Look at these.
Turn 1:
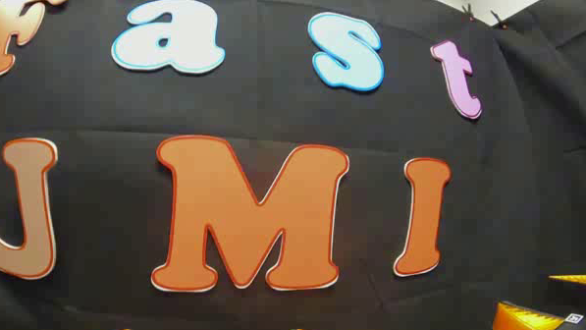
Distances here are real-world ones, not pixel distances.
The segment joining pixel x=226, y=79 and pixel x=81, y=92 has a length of 30.2 cm.
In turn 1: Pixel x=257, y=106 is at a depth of 62.1 cm.
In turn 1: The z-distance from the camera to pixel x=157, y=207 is 53.2 cm.
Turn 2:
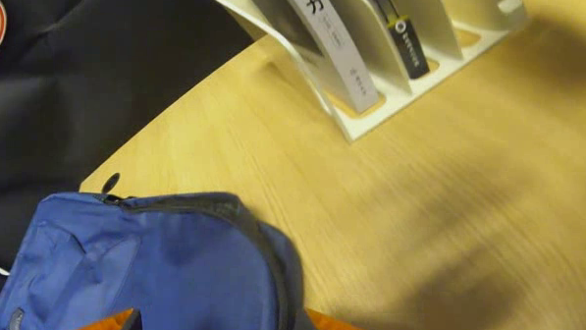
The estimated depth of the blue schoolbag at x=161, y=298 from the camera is 20.4 cm.
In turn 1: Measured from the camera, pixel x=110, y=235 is 49.6 cm away.
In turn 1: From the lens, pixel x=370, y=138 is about 69.5 cm away.
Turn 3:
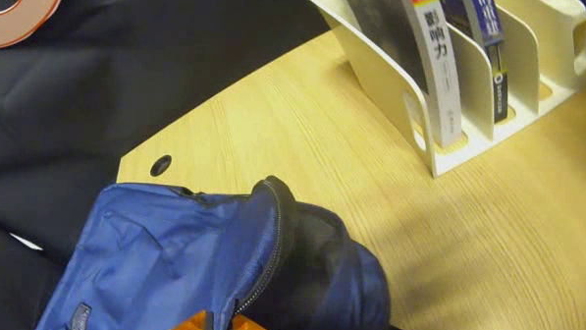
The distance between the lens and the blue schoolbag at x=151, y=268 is 29.8 cm.
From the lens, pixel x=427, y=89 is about 31.6 cm away.
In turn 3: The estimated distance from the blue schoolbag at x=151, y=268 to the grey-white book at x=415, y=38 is 38.4 cm.
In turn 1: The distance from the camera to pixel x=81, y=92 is 51.1 cm.
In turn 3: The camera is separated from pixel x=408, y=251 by 30.5 cm.
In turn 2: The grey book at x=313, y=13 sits 26.3 cm from the camera.
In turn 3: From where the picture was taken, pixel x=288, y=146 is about 49.4 cm away.
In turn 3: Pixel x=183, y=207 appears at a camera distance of 34.6 cm.
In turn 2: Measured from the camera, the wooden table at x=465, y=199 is 23.4 cm away.
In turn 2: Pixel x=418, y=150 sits 29.0 cm from the camera.
